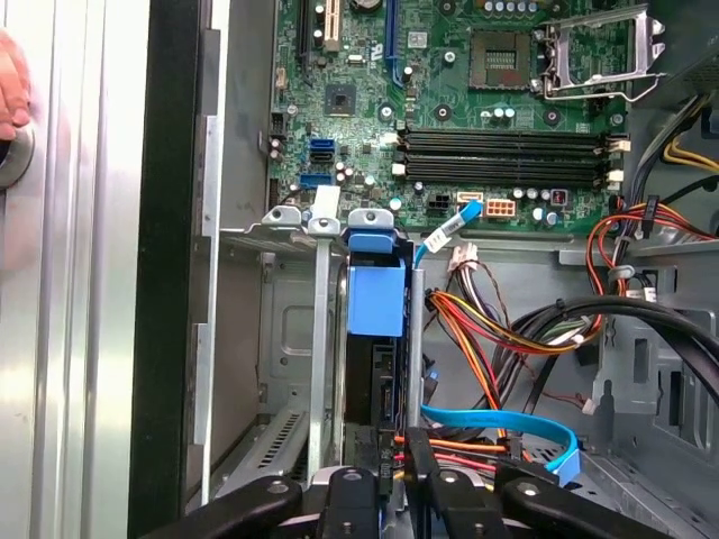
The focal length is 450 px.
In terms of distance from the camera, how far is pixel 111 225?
0.340 metres

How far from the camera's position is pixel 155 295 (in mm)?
158

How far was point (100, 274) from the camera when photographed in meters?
0.341

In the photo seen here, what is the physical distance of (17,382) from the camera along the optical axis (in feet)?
1.125

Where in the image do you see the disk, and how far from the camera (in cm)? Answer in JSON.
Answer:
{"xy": [373, 304], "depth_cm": 17.0}

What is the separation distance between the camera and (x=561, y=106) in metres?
0.306

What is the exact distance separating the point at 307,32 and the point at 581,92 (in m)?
0.195

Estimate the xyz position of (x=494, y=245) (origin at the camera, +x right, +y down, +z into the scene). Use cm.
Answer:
(9.7, -2.2, 31.7)

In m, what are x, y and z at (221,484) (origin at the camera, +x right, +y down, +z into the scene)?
(-0.062, 0.094, 0.199)

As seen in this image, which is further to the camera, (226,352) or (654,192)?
(654,192)

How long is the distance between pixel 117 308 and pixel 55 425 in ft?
0.342

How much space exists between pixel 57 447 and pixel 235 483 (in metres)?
0.234

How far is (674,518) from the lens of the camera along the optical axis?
222mm

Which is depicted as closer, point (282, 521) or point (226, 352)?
point (282, 521)

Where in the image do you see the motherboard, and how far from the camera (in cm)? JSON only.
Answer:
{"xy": [449, 67], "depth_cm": 31.0}

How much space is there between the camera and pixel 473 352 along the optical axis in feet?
0.834

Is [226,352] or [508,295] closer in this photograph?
[226,352]

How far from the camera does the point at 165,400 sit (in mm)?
157

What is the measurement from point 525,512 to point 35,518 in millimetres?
401
